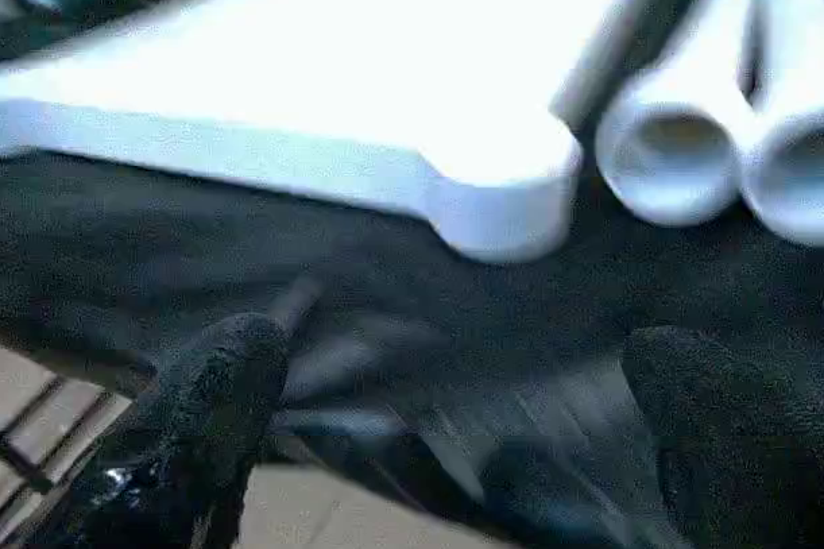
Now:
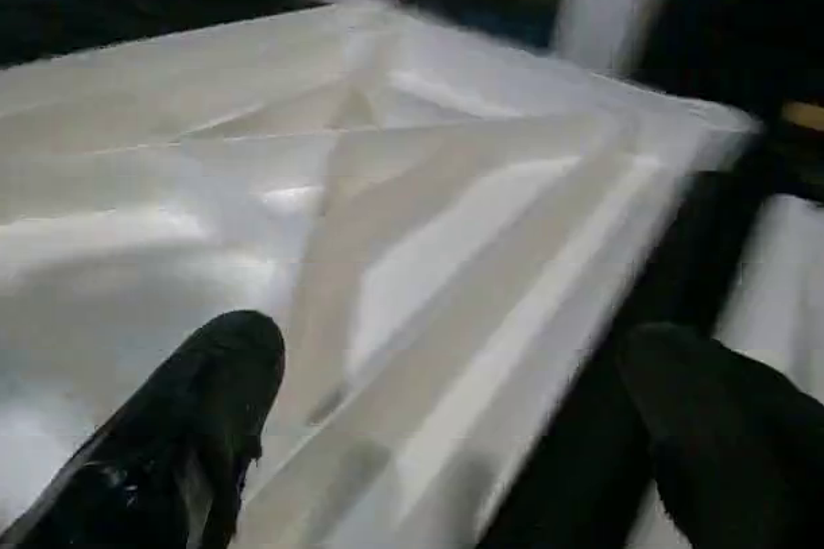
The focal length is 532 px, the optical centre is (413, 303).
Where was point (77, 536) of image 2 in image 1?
on the gripper
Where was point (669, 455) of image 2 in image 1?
on the gripper
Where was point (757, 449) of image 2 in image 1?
on the gripper
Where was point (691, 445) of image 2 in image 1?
on the gripper
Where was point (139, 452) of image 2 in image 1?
on the gripper
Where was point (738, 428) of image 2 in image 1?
on the gripper
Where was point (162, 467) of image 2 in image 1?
on the gripper
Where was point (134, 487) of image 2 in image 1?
on the gripper
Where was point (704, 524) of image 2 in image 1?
on the gripper
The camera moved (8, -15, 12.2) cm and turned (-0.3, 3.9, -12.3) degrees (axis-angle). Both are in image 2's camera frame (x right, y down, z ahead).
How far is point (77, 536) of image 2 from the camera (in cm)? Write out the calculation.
In image 1: it moves with the camera, so can't triangulate
Depth ≈ 5.2 cm
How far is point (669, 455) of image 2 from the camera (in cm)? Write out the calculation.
In image 1: it moves with the camera, so can't triangulate
Depth ≈ 8.3 cm
